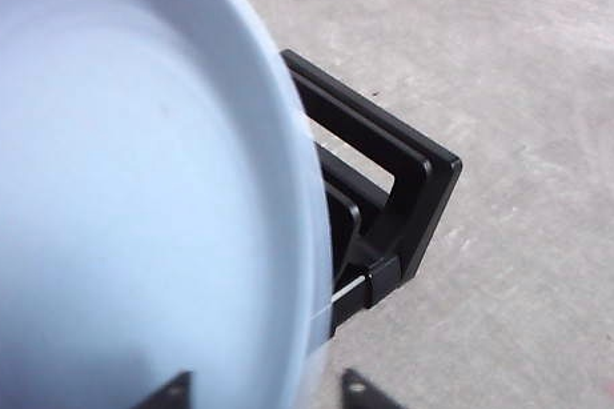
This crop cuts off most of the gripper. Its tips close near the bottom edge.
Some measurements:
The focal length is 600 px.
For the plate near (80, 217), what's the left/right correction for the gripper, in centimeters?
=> left: 5 centimeters
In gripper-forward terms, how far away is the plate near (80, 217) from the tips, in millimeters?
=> 51 millimeters
